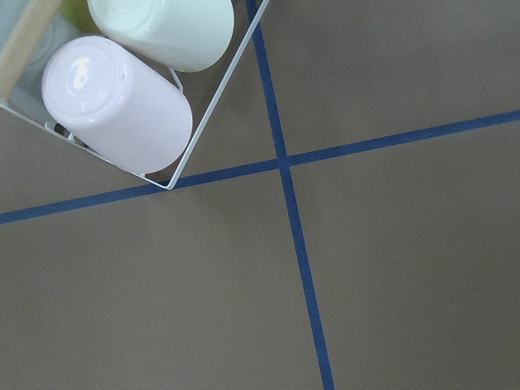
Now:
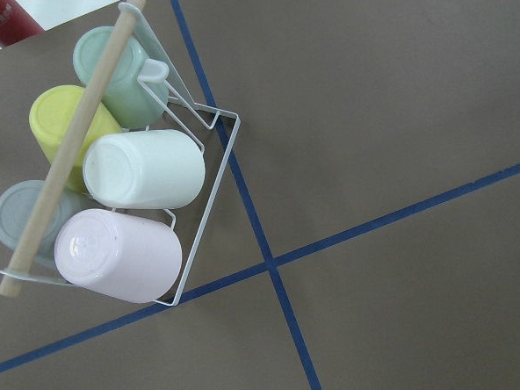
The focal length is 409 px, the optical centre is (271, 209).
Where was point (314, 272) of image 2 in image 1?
[330, 179]
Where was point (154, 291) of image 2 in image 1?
[154, 160]
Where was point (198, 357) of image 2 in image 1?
[187, 248]
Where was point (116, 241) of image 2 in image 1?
[123, 80]
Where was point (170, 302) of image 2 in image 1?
[165, 185]
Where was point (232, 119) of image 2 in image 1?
out of view
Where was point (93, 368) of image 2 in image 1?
[68, 242]
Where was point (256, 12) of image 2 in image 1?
out of view
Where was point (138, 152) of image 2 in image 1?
out of view
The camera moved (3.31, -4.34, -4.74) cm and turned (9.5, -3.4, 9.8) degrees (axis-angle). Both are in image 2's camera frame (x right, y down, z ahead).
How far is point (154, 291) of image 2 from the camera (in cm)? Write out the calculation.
Match in image 1: (154, 160)
Lens distortion: small
With the camera's turn undone = (154, 160) rotated by (-9.5, 3.4, -9.8) degrees = (179, 246)
Disparity in y = 246 - 291 = -45 px
Pixels from centre = 246 - 209 = 37 px
Depth = (focal length · move down - pixels from centre · move ahead) / disparity = (409 · (-4.34) - 37 · (-4.74)) / (-45) = (-1775.06 - (-175.38)) / (-45) = -1599.68 / (-45) = 35.5 cm
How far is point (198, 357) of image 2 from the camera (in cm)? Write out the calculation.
Match in image 1: (187, 248)
Lens distortion: small
With the camera's turn undone = (187, 248) rotated by (-9.5, 3.4, -9.8) degrees = (224, 329)
Disparity in y = 329 - 357 = -28 px
Pixels from centre = 329 - 209 = 120 px
Depth = (focal length · move down - pixels from centre · move ahead) / disparity = (409 · (-4.34) - 120 · (-4.74)) / (-28) = (-1775.06 - (-568.8)) / (-28) = -1206.26 / (-28) = 43.1 cm
